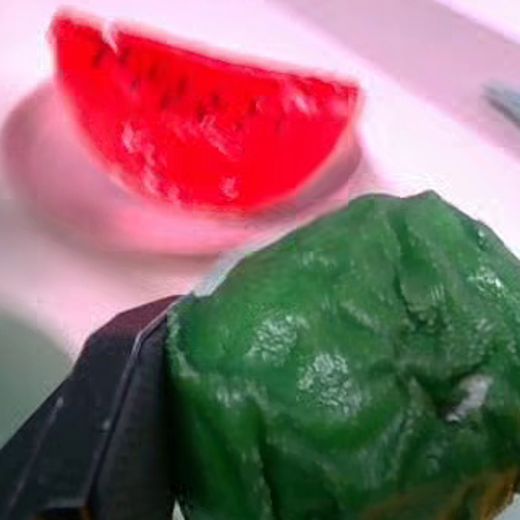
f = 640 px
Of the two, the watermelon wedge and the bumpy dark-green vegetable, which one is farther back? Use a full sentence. Out of the watermelon wedge and the bumpy dark-green vegetable, the one further from the camera is the watermelon wedge.
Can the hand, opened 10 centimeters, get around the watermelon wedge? yes
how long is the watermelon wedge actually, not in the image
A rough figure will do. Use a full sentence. Taking its longest dimension, the watermelon wedge measures about 14 centimeters.
